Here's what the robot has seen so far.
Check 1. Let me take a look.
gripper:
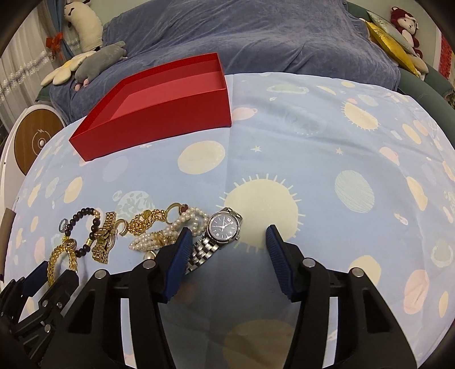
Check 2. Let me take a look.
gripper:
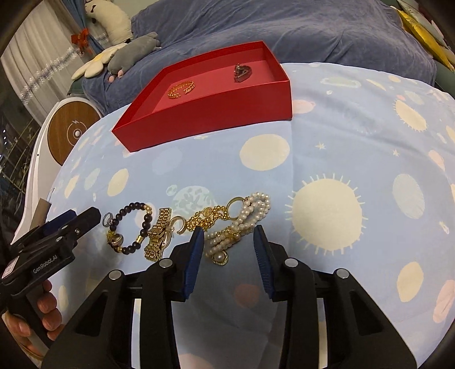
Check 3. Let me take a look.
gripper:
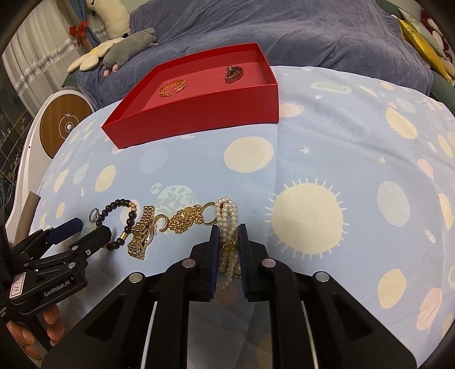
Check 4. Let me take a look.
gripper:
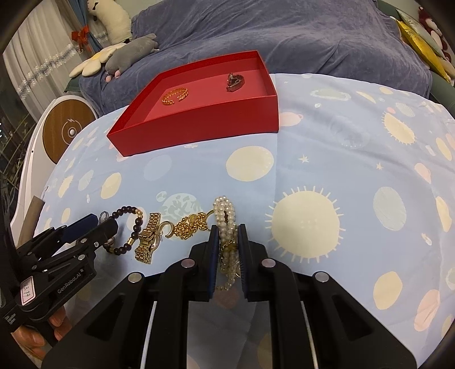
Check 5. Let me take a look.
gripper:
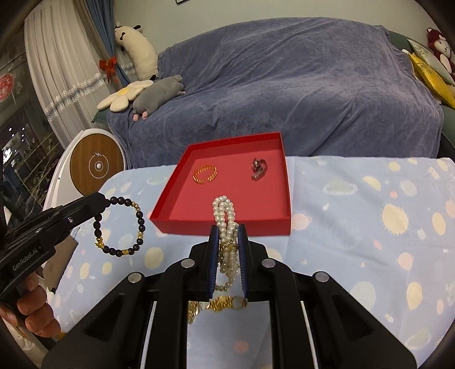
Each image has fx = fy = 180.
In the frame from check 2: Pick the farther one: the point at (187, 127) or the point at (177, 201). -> The point at (187, 127), I'd say.
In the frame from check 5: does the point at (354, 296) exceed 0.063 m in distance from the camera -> yes
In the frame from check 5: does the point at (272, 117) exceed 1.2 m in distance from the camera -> no
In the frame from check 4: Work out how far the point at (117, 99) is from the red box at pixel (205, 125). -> ~1.03 m
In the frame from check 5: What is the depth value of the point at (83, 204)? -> Looks like 0.10 m.
